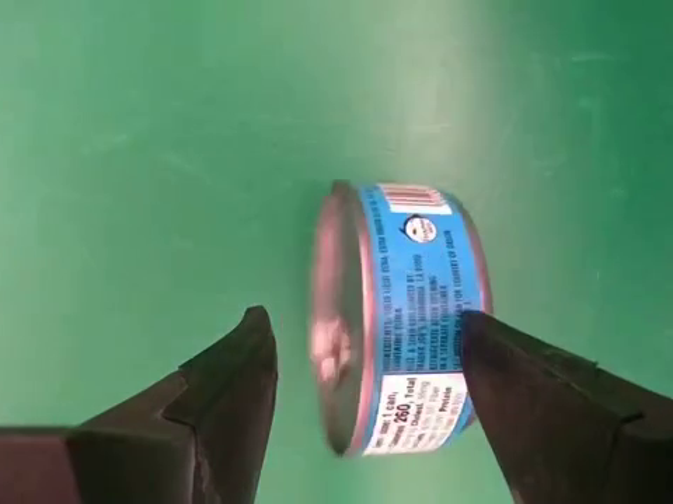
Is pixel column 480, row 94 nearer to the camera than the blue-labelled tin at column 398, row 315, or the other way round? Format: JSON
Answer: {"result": "blue-labelled tin at column 398, row 315"}
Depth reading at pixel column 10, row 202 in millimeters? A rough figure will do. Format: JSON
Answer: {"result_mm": 175}
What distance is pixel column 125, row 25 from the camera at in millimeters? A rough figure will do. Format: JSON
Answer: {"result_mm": 164}
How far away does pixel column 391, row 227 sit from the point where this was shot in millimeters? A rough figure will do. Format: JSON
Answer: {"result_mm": 106}
